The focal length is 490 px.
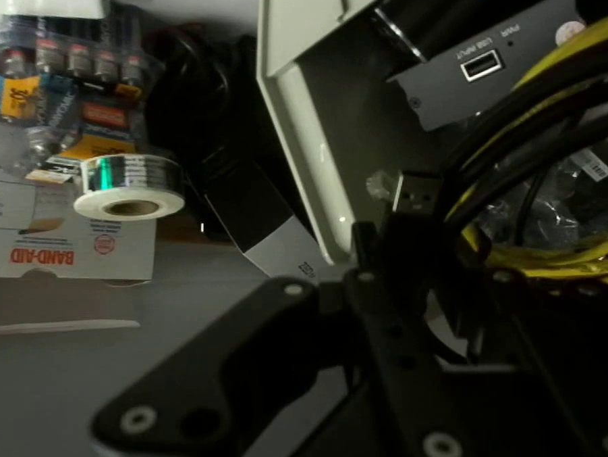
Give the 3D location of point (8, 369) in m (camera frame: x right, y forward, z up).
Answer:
(-0.208, 0.355, -0.099)

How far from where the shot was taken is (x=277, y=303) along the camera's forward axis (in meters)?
0.113

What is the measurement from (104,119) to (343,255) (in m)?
0.171

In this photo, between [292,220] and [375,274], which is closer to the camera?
[375,274]

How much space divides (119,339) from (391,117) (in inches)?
10.97

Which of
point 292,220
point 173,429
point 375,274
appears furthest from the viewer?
point 292,220

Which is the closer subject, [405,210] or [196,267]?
[405,210]

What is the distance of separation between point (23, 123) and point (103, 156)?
0.227 ft

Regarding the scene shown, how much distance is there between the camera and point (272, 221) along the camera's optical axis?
15.62 inches

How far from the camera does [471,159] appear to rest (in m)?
0.149

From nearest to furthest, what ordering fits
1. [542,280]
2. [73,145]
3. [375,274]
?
[375,274]
[542,280]
[73,145]

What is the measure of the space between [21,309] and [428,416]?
0.365 meters

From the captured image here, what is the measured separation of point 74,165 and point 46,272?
0.391ft

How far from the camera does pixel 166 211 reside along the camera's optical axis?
0.340 metres

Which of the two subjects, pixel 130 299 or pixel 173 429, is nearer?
pixel 173 429

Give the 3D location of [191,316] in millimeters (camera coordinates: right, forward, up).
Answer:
(-101, 447, -79)

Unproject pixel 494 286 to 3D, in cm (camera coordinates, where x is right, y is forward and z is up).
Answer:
(4.9, 12.5, -1.5)

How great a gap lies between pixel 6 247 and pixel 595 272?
0.349 metres

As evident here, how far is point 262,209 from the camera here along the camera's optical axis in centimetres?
39.7

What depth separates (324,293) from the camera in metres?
0.127

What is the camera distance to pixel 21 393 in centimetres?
35.9

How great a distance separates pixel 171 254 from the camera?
444mm

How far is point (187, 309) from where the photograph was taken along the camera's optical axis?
1.462 ft
